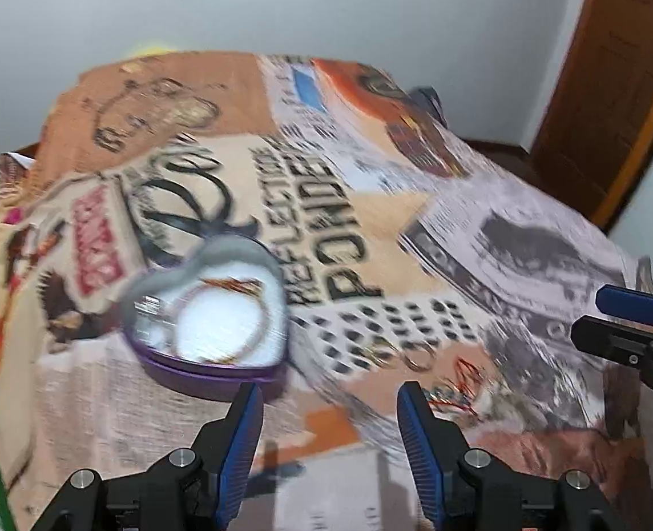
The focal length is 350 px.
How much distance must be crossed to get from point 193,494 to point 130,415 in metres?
0.124

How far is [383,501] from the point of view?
0.144m

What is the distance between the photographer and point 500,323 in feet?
0.852

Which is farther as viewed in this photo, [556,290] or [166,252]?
[556,290]

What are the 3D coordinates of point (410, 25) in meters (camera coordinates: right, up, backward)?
(0.373, 1.109, -1.300)

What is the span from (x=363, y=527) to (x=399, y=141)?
567mm

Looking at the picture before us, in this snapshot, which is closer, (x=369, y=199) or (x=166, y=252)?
(x=166, y=252)

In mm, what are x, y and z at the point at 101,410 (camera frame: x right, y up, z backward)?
(-128, -78, -155)

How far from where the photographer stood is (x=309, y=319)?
0.225m

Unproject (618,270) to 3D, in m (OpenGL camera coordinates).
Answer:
(0.302, 0.005, -0.270)

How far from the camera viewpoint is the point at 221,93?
23.21 inches

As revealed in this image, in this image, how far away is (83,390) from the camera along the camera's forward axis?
0.164m

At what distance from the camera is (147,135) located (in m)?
0.484

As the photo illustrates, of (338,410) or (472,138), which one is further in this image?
(472,138)

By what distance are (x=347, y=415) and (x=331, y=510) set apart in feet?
0.180

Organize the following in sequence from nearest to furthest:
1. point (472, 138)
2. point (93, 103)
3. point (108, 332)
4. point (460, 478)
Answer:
point (460, 478), point (108, 332), point (93, 103), point (472, 138)

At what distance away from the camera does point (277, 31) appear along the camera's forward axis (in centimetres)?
119.1

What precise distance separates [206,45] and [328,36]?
1.646 ft

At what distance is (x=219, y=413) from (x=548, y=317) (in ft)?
0.850

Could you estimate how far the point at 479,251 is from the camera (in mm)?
312

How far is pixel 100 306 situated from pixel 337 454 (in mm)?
183

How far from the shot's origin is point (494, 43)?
1.433m

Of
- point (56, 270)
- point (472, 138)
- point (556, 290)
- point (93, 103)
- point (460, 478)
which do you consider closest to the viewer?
point (460, 478)
